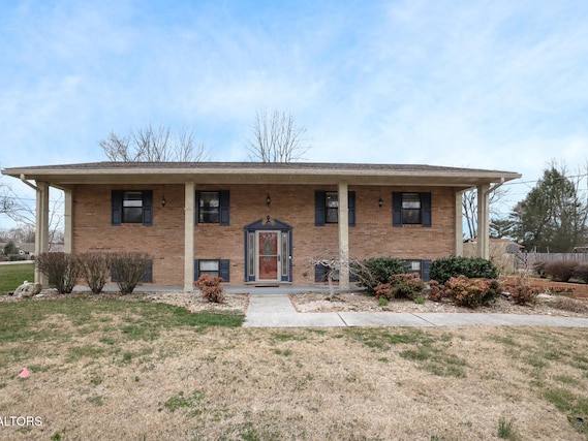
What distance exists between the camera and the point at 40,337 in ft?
16.0

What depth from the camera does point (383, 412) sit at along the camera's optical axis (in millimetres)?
2992

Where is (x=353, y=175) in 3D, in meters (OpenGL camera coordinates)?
(1.76, 1.35, -9.73)

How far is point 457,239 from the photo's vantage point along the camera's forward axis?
11.5 metres

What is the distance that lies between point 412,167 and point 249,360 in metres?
9.87

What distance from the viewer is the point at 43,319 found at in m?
5.84

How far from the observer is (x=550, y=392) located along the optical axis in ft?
11.6

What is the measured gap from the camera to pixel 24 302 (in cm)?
758

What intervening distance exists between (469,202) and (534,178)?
6.33m

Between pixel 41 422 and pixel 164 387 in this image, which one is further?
pixel 164 387

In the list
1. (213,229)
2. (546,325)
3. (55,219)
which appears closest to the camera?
(546,325)

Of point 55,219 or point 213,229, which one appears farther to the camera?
point 55,219

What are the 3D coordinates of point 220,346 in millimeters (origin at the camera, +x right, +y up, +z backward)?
(-1064, -1818, -4645)

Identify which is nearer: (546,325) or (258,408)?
(258,408)

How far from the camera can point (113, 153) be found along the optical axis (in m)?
23.9

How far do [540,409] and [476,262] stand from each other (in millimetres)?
6768

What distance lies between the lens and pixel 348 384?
354cm

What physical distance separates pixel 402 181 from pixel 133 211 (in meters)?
8.93

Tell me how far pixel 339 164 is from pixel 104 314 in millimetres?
9909

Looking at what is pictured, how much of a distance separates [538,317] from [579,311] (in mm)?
1715

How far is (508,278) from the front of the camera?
32.7 ft

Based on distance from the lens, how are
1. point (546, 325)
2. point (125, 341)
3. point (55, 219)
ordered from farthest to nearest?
1. point (55, 219)
2. point (546, 325)
3. point (125, 341)

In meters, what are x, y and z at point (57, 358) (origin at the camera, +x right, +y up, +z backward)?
(-3.04, -1.78, -4.04)
